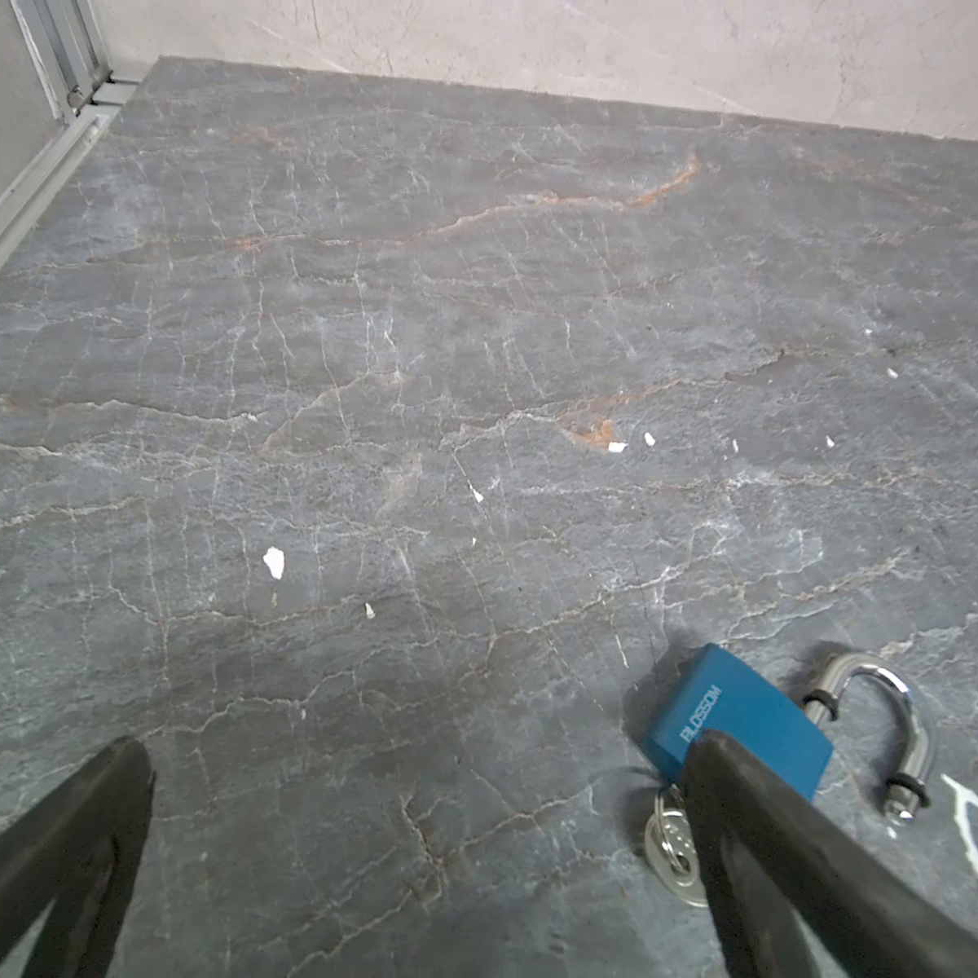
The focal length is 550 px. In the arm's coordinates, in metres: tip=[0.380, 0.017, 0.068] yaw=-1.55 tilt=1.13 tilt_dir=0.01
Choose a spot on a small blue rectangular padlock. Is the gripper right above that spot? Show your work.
Small blue rectangular padlock: pixel (727, 698)
Where the gripper would land: (405, 825)
Offset right in the picture ~ 0.085 m
Offset up in the picture ~ 0.025 m
Picture right, in the arm's axes = (cos(yaw), sin(yaw)) = (cos(-1.55), sin(-1.55)) = (0.021, -1.000)
Picture up, in the arm's axes = (-sin(yaw), cos(yaw)) = (1.000, 0.021)
Move = offset right * picture right + offset up * picture up = 0.085 * (0.021, -1.000) + 0.025 * (1.000, 0.021) = (0.027, -0.084) m
Goal = tip + move = (0.380, 0.017) + (0.027, -0.084) = (0.407, -0.067) m
Length of the move = sqrt(0.027**2 + (-0.084)**2) = 0.088 m
Lined up (within 0.02 m)? 0.088 >= 0.02, so no
